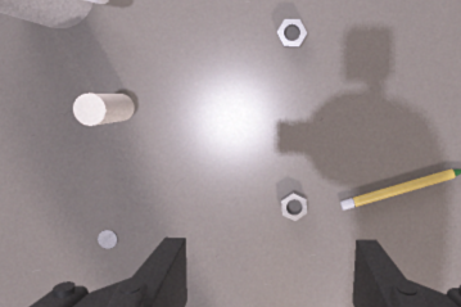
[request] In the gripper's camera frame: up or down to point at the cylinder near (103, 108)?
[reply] up
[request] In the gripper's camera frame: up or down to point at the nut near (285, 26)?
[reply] up
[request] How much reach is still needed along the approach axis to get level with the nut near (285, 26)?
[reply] 28.9 cm
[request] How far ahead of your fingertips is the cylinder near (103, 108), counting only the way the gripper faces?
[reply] 23.3 cm
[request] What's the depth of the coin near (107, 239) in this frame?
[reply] 43.4 cm
